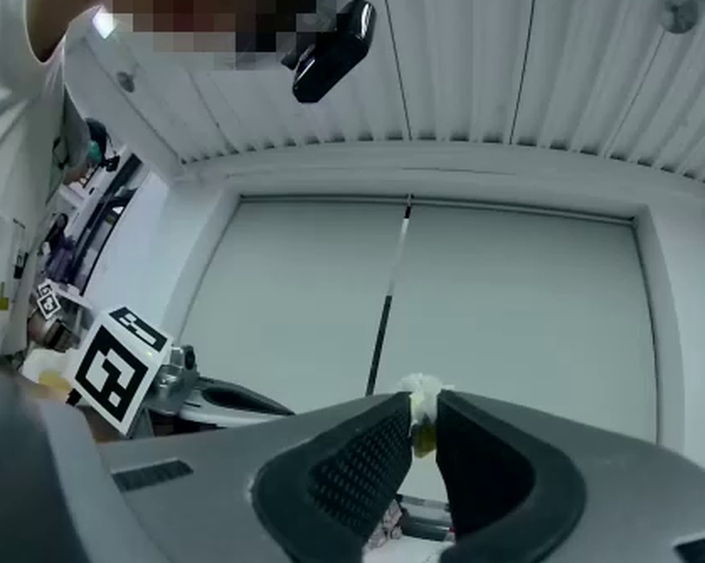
Camera-to-pixel column 556, row 377 range?
A) 106.2 centimeters
B) 217.0 centimeters
C) 443.6 centimeters
A
Less than 50 centimeters from the camera: is that where pixel column 599, row 128 is?
A) No
B) Yes
A
Using depth, how far is pixel column 445, row 73 from pixel column 339, row 261?
A) 222.0 centimeters
B) 89.8 centimeters
C) 141.2 centimeters
D) 349.1 centimeters
C
Work out how far pixel column 556, row 377 is from pixel column 510, row 125.
A) 98.4 centimeters
B) 161.5 centimeters
B
Distance between pixel column 599, row 128 and pixel column 505, row 242 please
A) 51.0 centimeters
B) 12.3 centimeters
C) 25.1 centimeters
D) 103.8 centimeters
D
Who's closer to the camera, pixel column 635, row 402 or pixel column 510, row 125?
A) pixel column 510, row 125
B) pixel column 635, row 402
B
